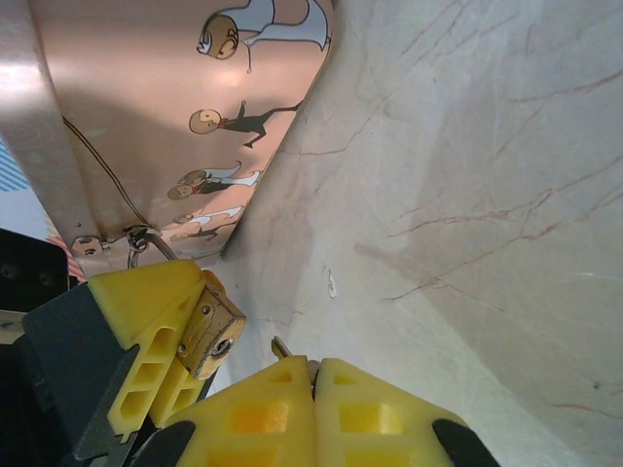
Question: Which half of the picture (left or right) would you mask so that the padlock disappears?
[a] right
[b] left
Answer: b

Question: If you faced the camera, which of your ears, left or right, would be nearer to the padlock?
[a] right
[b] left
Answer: a

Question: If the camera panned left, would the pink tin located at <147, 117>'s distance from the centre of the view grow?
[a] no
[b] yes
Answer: a

